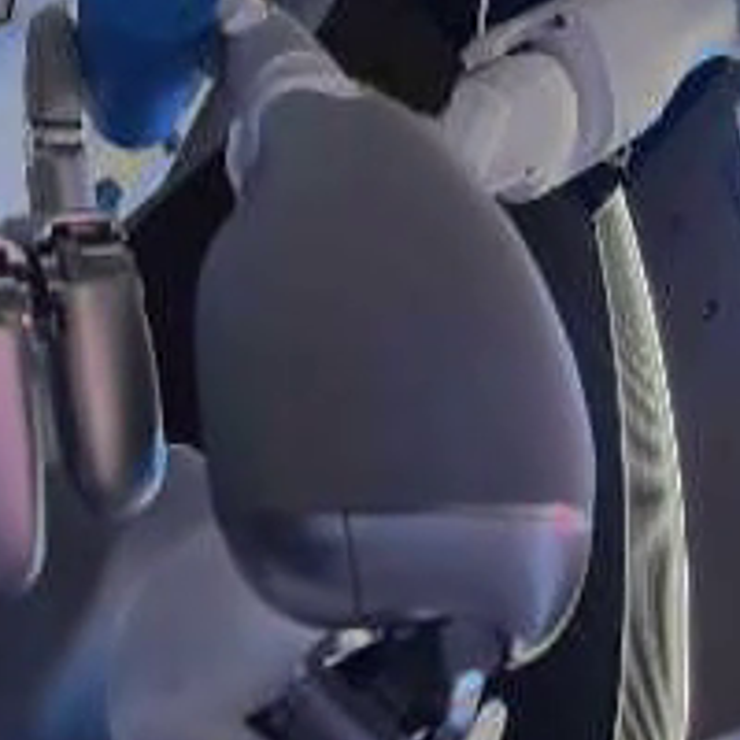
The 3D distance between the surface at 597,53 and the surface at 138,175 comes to 14.7 inches.
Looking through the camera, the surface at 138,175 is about 13.3 inches away.
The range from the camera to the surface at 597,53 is 14.2 inches.
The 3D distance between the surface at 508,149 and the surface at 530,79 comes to 1.8 inches.
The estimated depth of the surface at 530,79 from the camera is 13.6 inches.
